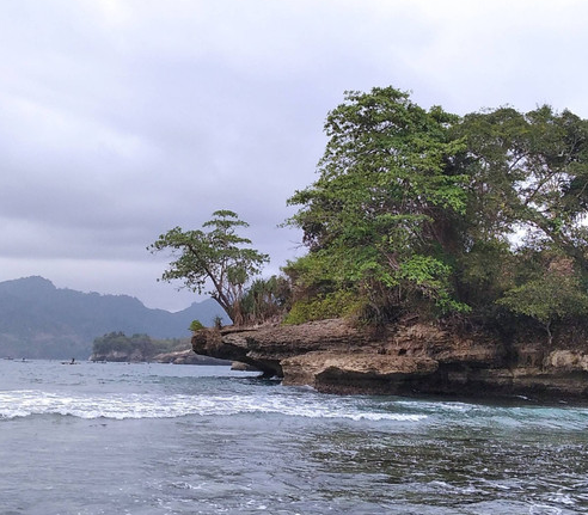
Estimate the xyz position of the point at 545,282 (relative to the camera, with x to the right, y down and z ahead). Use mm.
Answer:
(9498, 945, 24143)

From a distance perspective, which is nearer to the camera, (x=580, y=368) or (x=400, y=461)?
(x=400, y=461)

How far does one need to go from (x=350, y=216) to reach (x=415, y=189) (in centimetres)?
279

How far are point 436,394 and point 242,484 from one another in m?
20.7

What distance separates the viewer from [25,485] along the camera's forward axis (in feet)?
22.9

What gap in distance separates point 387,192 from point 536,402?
9839 mm

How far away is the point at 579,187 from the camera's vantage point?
27.2 metres

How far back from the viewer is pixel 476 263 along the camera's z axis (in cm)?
2595

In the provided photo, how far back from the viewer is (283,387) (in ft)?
90.7

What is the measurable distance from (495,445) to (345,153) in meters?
19.2

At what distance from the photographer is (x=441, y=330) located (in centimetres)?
2674

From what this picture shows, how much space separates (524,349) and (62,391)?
18.0 metres

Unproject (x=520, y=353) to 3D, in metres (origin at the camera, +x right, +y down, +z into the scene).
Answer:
(9.24, 3.91, 26.09)

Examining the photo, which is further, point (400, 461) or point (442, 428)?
point (442, 428)

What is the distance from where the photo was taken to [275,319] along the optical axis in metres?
38.0

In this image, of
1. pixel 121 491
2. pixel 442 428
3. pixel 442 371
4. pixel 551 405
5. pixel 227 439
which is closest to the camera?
pixel 121 491

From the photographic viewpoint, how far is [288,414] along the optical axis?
1602 centimetres

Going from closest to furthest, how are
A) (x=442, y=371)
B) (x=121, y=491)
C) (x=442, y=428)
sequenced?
(x=121, y=491)
(x=442, y=428)
(x=442, y=371)

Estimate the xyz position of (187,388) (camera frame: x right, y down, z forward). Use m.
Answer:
(-4.42, 5.43, 25.75)

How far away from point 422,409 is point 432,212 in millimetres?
11395

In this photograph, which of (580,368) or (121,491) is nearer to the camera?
(121,491)

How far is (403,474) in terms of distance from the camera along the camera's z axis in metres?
8.37

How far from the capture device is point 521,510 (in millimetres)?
6601
